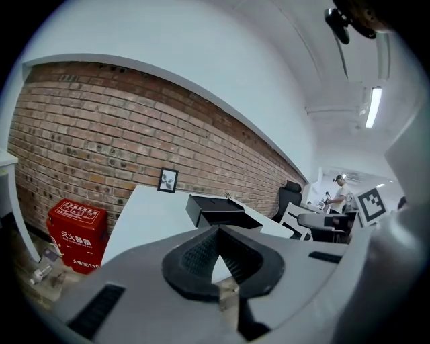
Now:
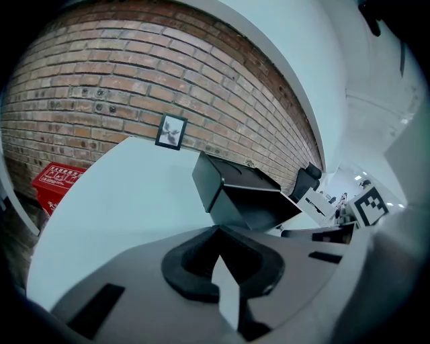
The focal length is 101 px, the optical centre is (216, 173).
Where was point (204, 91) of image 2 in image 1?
[187, 150]
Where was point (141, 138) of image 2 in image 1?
[146, 186]
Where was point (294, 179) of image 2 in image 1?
[277, 198]
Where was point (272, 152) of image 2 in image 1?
[247, 181]
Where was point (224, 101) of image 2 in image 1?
[202, 154]
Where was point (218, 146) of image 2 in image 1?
[202, 186]
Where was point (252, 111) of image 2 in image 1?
[224, 157]
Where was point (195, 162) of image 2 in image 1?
[186, 200]
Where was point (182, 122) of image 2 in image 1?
[175, 173]
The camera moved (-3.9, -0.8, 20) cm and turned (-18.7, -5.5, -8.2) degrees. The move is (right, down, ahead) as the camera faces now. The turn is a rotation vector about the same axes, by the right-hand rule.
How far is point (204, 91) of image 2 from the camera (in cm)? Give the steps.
Same point in image 1: (187, 150)
Lens distortion: too large to triangulate
Depth by eye ≈ 39.1 cm
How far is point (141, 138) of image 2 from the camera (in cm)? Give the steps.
Same point in image 1: (146, 186)
Lens distortion: too large to triangulate
Depth by eye ≈ 38.5 cm
